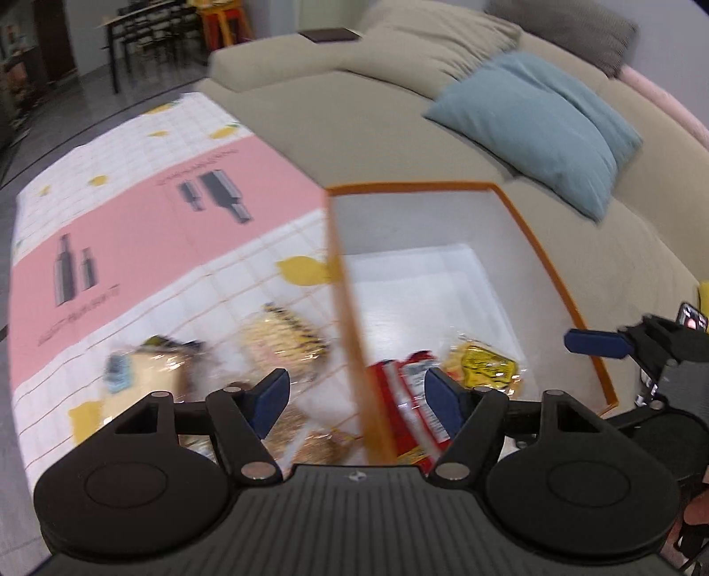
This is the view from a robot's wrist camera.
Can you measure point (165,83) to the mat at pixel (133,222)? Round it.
102 in
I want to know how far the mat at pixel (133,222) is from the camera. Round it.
17 in
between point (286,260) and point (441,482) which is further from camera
Point (286,260)
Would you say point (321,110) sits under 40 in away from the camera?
Yes
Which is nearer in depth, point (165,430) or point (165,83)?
Point (165,430)
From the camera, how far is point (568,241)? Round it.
18 in
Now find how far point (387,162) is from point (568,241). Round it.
13 in
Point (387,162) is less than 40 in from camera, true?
Yes
